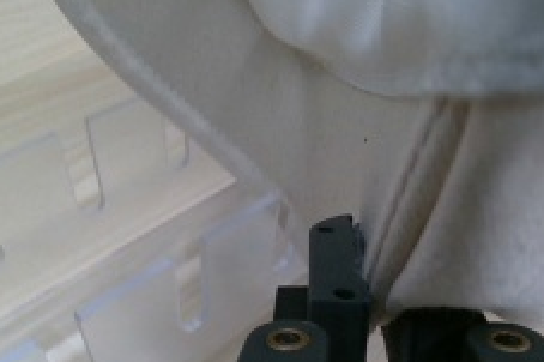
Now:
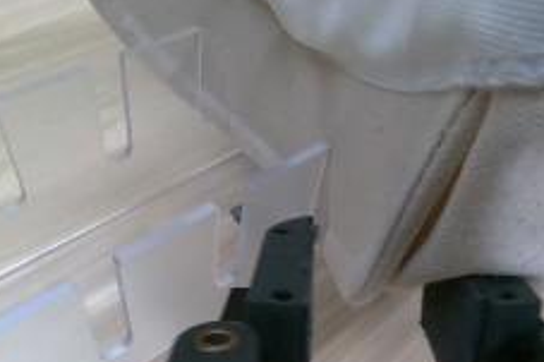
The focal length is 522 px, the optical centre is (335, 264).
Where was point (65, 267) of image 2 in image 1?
[44, 314]
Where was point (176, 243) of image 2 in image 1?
[137, 298]
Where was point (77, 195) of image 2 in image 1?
[53, 246]
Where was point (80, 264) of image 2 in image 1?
[58, 311]
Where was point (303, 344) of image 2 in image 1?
on the gripper
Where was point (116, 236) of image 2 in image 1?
[92, 282]
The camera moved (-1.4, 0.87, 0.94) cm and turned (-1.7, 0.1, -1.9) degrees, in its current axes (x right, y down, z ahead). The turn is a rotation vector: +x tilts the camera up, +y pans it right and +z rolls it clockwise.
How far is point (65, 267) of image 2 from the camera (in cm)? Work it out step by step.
Same point in image 1: (44, 314)
Lens distortion: small
Corrected for the turn = (44, 314) rotated by (1.7, -0.1, 1.9) degrees = (42, 289)
Parallax in x = 42 - 65 = -23 px
Pixels from centre = 42 - 335 = -293 px
Depth = (focal length * move right - pixels from centre * move ahead) / parallax = (522 * (-1.4) - (-293) * 0.94) / (-23) = (-730.8 - (-275.42)) / (-23) = -455.38 / (-23) = 19.8 cm
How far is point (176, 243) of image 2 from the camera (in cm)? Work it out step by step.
Same point in image 1: (137, 298)
Lens distortion: small
Corrected for the turn = (137, 298) rotated by (1.7, -0.1, 1.9) degrees = (135, 276)
Parallax in x = 135 - 176 = -41 px
Pixels from centre = 135 - 335 = -200 px
Depth = (focal length * move right - pixels from centre * move ahead) / parallax = (522 * (-1.4) - (-200) * 0.94) / (-41) = (-730.8 - (-188)) / (-41) = -542.8 / (-41) = 13.2 cm
